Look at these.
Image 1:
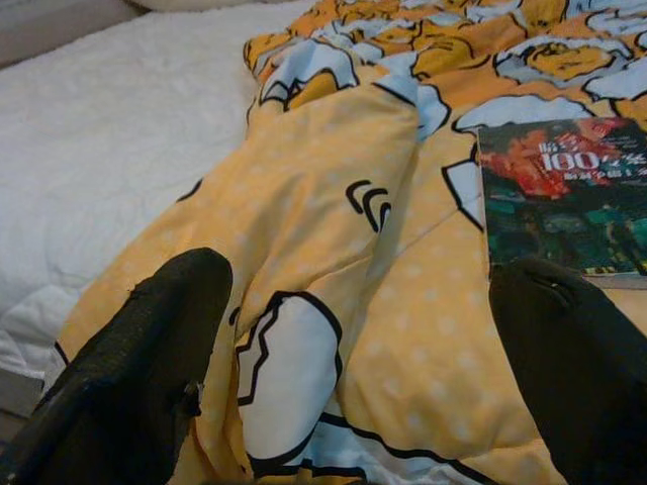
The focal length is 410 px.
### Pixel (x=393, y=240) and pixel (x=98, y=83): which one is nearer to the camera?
pixel (x=393, y=240)

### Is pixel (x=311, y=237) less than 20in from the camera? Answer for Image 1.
yes

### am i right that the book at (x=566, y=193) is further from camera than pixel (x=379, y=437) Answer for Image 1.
yes

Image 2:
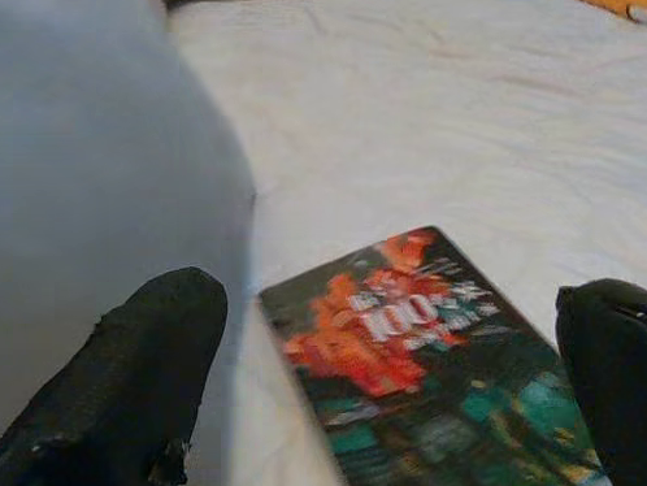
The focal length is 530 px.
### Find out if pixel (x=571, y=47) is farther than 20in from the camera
yes

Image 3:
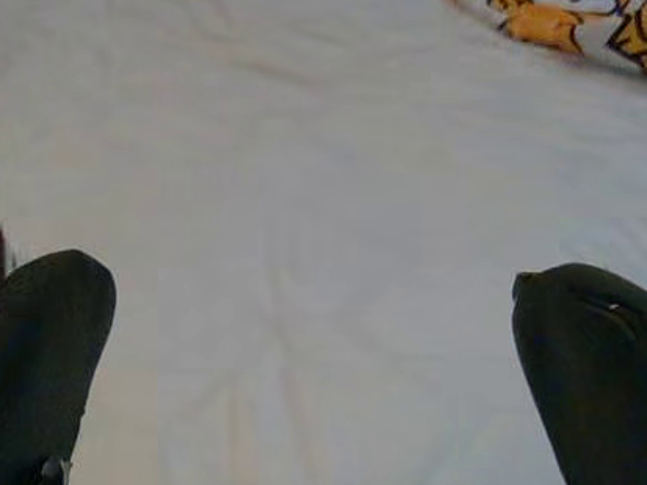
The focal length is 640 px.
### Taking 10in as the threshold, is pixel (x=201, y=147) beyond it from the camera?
yes

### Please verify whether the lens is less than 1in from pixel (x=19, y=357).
no

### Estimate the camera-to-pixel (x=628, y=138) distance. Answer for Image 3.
22.1in

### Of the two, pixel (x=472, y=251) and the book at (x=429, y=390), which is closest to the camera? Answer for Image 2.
the book at (x=429, y=390)

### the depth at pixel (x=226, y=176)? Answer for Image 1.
14.3in

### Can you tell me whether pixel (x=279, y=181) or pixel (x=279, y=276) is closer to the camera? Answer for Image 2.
pixel (x=279, y=276)

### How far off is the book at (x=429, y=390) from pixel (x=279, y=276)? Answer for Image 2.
5.9in

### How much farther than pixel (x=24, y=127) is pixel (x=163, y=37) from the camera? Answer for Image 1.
14.6in

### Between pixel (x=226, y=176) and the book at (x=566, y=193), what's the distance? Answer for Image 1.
11.3in

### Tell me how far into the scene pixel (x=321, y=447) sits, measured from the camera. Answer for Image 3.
12.4in

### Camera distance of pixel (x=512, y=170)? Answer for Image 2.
19.6in

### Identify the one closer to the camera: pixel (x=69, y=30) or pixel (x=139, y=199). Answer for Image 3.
pixel (x=139, y=199)

